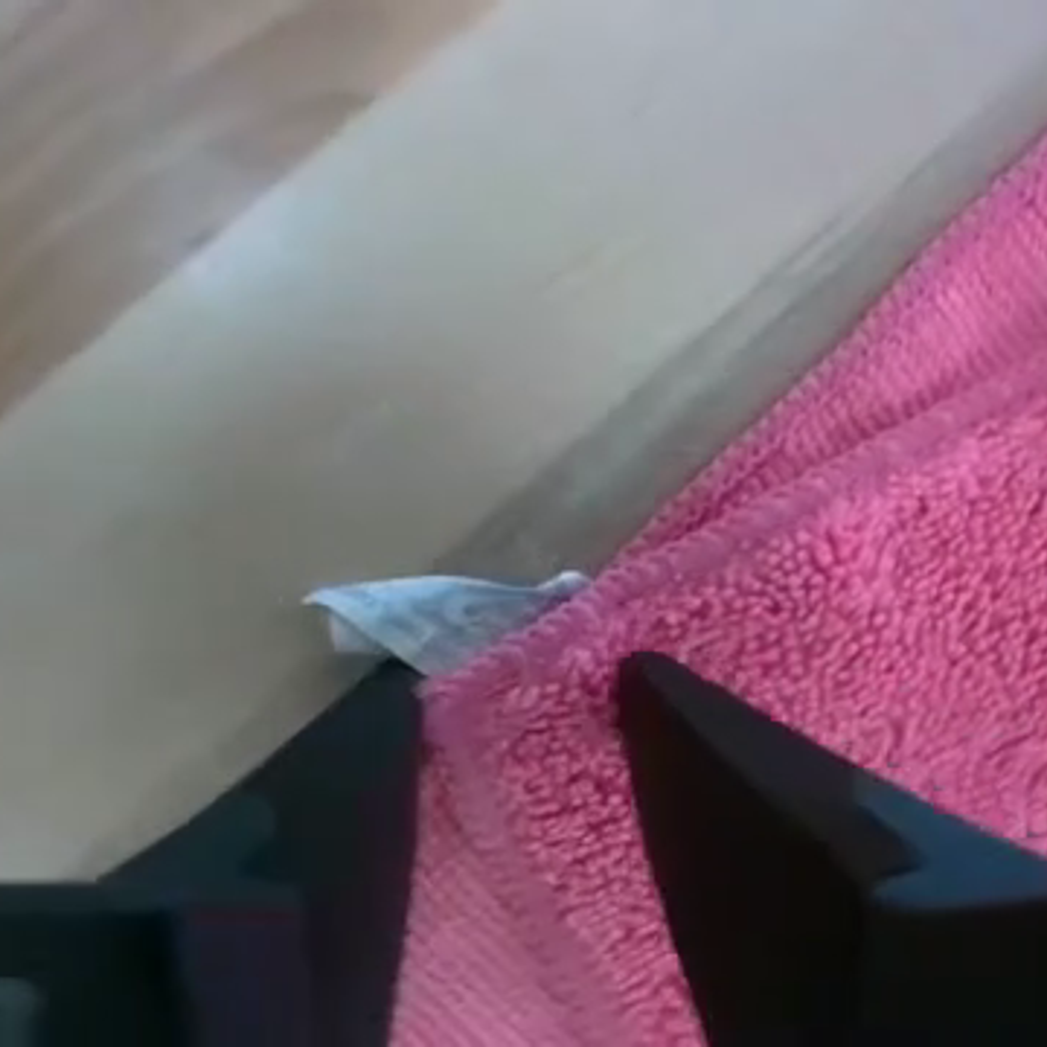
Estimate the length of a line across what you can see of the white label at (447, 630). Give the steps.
Actual span: about 1.0 cm
Opposite edges: (445, 578), (449, 671)
Span in pixels = sqrt((449 - 445)^2 + (671 - 578)^2) = 93 px
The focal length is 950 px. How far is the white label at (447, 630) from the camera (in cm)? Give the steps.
Depth = focal length * actual span / span in pixels = 950 * 1.0 / 93 = 10.2 cm
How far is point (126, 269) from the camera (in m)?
0.100
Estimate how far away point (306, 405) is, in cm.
10.5
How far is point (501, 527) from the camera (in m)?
0.111
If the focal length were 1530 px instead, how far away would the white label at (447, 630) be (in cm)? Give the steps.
Depth = focal length * actual span / span in pixels = 1530 * 1.0 / 93 = 16.5 cm
